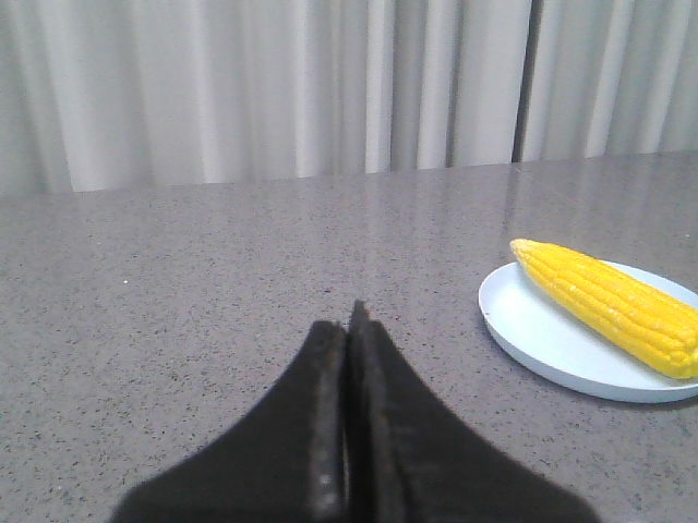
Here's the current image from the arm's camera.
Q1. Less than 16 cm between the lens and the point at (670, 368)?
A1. no

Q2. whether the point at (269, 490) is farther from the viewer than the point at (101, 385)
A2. no

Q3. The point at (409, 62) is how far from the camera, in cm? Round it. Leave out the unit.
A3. 78

